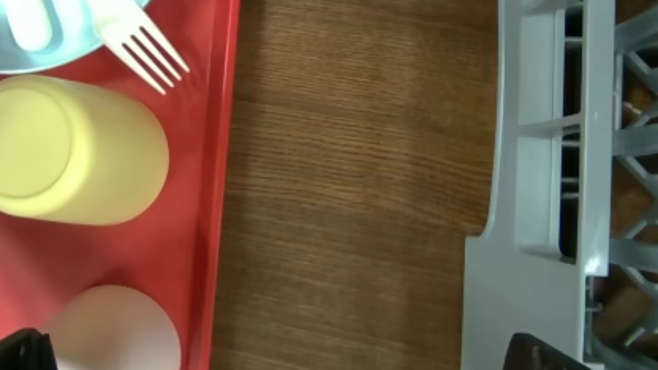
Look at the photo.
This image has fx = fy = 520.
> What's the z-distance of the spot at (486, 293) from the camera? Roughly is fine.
26 centimeters.
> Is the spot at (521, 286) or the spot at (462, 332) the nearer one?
The spot at (521, 286).
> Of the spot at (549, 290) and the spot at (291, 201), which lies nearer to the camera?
The spot at (549, 290).
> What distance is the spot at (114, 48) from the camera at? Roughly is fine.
25 centimeters.
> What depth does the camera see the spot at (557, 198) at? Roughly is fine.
22 centimeters.
